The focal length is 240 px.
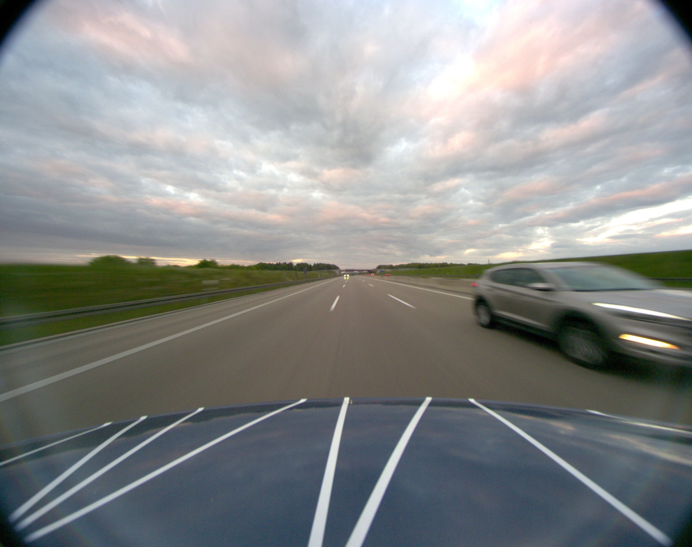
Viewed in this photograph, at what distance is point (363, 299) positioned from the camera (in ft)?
49.2

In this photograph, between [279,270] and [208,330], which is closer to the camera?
[208,330]

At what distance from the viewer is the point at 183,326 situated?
338 inches

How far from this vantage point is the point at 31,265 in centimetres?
1132

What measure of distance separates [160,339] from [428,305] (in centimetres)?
1023

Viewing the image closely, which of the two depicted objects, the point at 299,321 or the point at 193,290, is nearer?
the point at 299,321

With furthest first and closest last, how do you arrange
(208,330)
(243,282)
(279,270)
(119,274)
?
(279,270) → (243,282) → (119,274) → (208,330)

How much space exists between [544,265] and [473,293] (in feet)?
143

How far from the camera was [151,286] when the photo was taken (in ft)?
48.6

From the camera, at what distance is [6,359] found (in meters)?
5.44

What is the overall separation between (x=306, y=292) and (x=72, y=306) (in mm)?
14325

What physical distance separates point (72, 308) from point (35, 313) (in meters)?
1.06

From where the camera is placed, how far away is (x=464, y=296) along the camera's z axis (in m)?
7.37

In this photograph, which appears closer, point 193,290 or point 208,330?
point 208,330

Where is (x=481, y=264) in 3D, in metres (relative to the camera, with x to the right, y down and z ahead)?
(34.08, -2.96, 61.81)

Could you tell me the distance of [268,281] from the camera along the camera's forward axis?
3273 centimetres

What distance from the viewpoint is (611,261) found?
98.9 feet

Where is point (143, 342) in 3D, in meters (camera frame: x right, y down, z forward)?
(-5.46, 1.77, 6.51)

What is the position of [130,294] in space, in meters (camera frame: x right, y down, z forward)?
(-11.74, 0.97, 13.14)

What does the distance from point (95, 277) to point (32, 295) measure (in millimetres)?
2916

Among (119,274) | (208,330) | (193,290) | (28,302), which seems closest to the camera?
(208,330)

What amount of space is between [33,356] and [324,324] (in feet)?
22.6

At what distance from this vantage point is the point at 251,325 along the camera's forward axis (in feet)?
27.1
